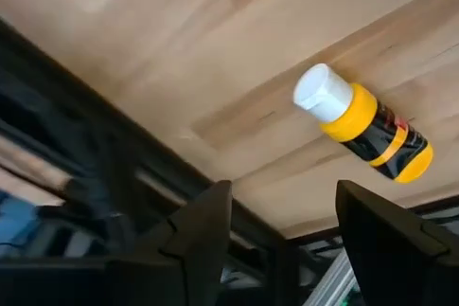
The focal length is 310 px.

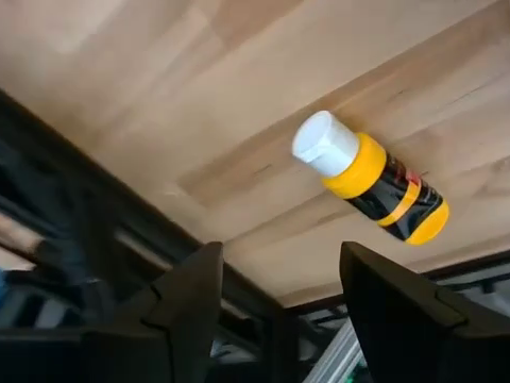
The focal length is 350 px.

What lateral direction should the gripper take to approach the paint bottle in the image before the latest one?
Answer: Right
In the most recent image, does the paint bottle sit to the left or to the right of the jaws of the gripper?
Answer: Right
